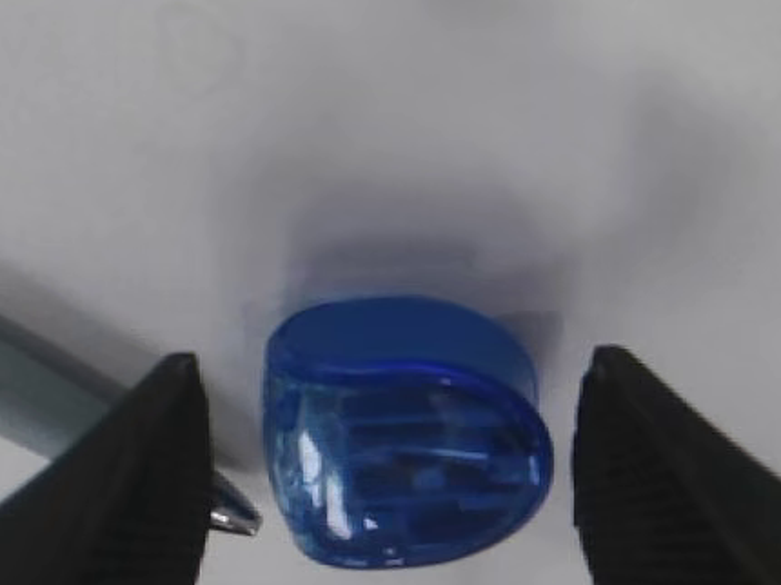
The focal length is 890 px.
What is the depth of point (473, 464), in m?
0.122
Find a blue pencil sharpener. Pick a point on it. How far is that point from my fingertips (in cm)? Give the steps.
Where the fingertips would meet: pixel (387, 375), depth ≈ 12.1 cm
Blue pencil sharpener: pixel (404, 431), depth ≈ 12.1 cm
Ahead = object depth - fingertip depth = 12.1 - 12.1 = 0.0 cm
Right of the fingertips ≈ 0.2 cm
Down from the fingertips ≈ 0.7 cm
Distance = √(ahead² + right² + down²) = √(0.0² + 0.2² + 0.7²) = 0.7 cm
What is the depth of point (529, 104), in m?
0.120
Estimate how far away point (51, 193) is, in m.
0.127
